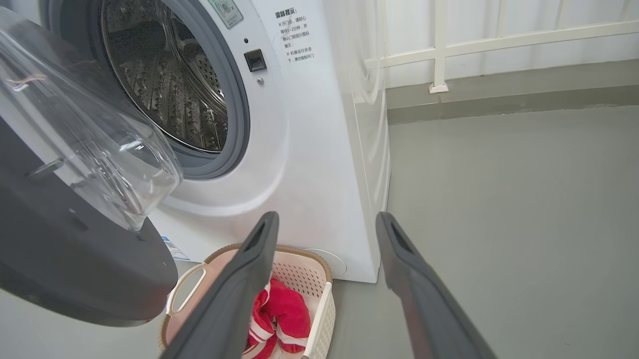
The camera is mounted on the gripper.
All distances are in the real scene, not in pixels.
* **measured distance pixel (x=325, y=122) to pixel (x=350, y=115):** 3.6 cm
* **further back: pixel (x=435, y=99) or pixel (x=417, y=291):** pixel (x=435, y=99)
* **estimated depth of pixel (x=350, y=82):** 31.1 cm
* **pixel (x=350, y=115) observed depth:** 31.4 cm
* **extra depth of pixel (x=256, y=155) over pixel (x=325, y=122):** 9.2 cm
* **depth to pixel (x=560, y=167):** 68.5 cm
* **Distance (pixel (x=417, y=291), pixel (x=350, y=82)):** 29.9 cm
